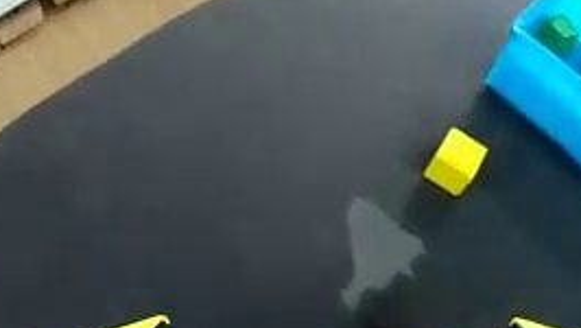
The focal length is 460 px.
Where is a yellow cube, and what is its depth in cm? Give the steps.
Location: (455, 165)
Endpoints: (440, 187), (470, 139)
Size in pixels = sqrt((470 - 440)**2 + (187 - 139)**2) = 57 px
Real size ~ 4.1 cm
Distance from the camera = focal length * real size / size in pixels = 460 * 4.1 / 57 = 33.1 cm
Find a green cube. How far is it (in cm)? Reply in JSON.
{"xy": [558, 33], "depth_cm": 39.9}
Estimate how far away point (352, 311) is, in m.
0.277
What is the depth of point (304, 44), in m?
0.378
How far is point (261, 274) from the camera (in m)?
0.279
